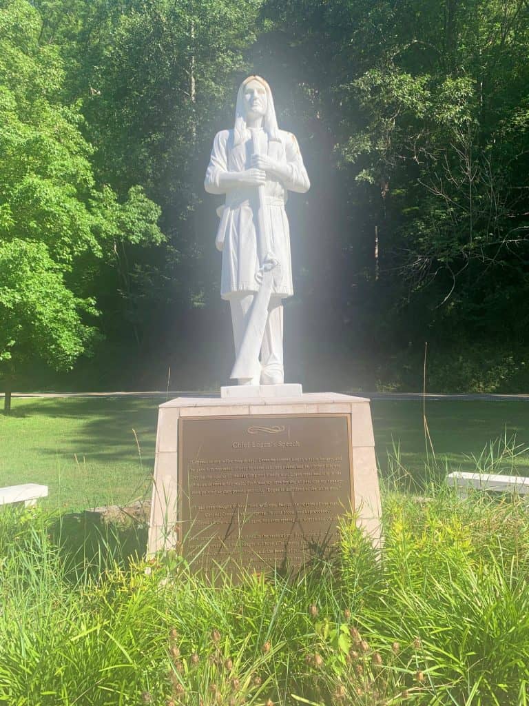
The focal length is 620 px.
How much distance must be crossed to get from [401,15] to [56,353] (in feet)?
49.3

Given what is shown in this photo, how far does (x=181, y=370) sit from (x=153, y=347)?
2.25m

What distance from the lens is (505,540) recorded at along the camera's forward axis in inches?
128

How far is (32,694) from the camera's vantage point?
6.48 feet

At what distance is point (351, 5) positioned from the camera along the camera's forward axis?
19.0 m

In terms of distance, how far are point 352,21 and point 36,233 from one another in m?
12.4

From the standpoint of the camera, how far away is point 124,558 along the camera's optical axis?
3846mm

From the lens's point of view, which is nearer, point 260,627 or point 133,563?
point 260,627

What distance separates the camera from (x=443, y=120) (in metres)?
17.5

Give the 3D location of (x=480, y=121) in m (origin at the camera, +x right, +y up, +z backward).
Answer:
(6.70, 7.17, -19.12)

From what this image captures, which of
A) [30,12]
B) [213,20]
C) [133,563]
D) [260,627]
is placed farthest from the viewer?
[213,20]

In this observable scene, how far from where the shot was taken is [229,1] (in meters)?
22.7

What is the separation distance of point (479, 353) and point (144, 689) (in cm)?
1823

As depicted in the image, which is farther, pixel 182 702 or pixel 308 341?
pixel 308 341

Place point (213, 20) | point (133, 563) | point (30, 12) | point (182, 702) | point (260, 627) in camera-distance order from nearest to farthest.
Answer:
point (182, 702) < point (260, 627) < point (133, 563) < point (30, 12) < point (213, 20)

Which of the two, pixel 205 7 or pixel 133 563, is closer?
pixel 133 563

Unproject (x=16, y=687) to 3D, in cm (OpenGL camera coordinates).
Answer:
(-80, -109, -200)

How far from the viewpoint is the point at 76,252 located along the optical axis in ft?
49.6

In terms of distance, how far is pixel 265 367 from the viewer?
5.14 meters

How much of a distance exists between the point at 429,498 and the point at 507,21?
19667 millimetres

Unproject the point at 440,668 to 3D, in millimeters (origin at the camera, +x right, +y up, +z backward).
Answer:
(627, -1124, -2199)

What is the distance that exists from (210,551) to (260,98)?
3.79 meters

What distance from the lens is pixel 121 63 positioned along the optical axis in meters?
23.2
